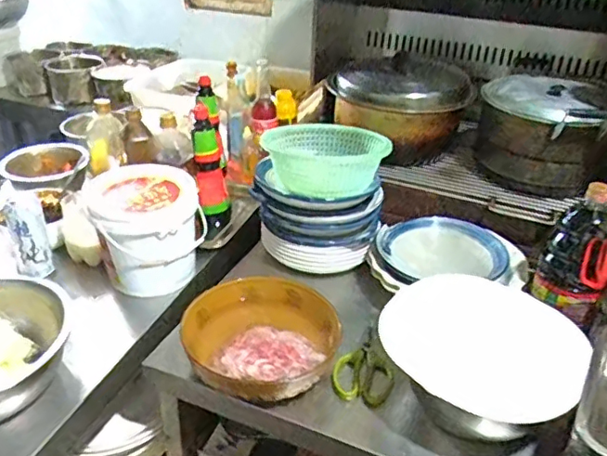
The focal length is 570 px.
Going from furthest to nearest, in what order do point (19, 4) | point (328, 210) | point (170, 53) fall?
point (170, 53) → point (19, 4) → point (328, 210)

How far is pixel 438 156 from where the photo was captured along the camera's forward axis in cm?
138.4

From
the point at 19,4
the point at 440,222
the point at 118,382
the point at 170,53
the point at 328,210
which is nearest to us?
the point at 118,382

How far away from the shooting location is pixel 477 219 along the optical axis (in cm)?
121.7

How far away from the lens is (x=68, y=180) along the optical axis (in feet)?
4.140

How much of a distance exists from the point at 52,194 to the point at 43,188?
2.37 inches

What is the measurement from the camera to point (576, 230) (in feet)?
3.072

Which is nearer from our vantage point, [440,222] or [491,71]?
[440,222]

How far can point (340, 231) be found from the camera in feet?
3.702

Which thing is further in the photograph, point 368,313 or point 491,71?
point 491,71

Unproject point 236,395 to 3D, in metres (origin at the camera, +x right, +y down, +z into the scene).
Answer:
(-0.100, 0.247, 0.847)

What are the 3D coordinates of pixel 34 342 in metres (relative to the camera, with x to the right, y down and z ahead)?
(-0.450, 0.191, 0.949)

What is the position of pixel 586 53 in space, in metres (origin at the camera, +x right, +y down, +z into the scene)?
(0.679, -0.419, 1.392)

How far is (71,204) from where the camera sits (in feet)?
3.747

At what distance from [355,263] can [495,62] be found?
2.520 feet

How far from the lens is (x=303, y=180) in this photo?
1.123 meters

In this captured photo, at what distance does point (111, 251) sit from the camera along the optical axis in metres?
1.027

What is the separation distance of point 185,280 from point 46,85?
1273mm

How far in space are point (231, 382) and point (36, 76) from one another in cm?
160.9

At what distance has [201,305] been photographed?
3.116ft

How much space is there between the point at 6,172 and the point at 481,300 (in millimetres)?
1062

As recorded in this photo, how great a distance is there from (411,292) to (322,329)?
0.597 feet

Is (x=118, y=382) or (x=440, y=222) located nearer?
(x=118, y=382)
